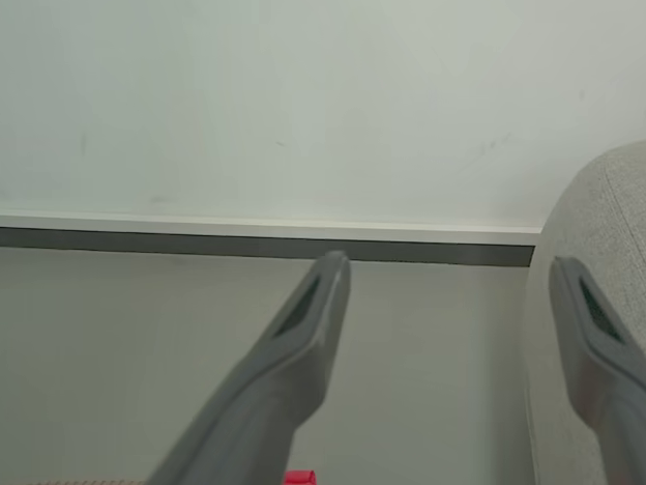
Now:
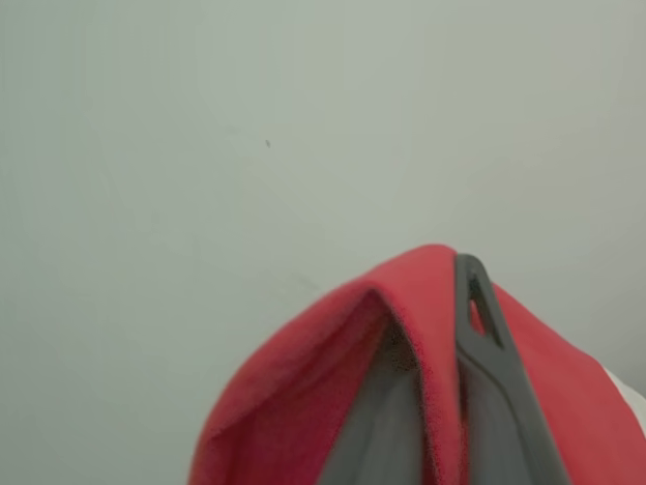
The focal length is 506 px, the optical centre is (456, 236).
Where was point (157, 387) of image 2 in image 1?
[356, 44]
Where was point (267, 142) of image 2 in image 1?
out of view
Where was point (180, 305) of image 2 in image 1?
out of view
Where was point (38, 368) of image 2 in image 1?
[250, 4]
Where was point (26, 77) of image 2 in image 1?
out of view
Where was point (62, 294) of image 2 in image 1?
out of view
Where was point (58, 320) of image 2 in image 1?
out of view
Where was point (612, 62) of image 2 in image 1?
out of view
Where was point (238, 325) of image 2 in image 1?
out of view
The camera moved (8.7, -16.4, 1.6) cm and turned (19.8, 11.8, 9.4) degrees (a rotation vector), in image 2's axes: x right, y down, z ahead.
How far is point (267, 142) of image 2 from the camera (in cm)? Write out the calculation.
Match in image 1: out of view, so can't triangulate
Estimated depth: about 54.4 cm
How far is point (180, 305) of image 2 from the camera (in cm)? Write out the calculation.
Match in image 1: out of view, so can't triangulate
Estimated depth: about 56.8 cm
